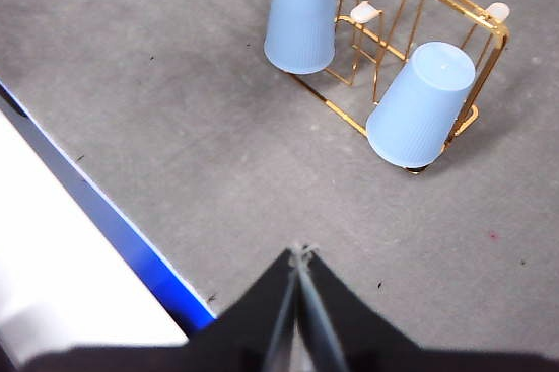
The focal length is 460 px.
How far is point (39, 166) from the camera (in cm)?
49.5
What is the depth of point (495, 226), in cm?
48.0
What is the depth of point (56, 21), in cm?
59.1
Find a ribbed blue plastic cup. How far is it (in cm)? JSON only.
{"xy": [298, 45], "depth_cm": 47.8}
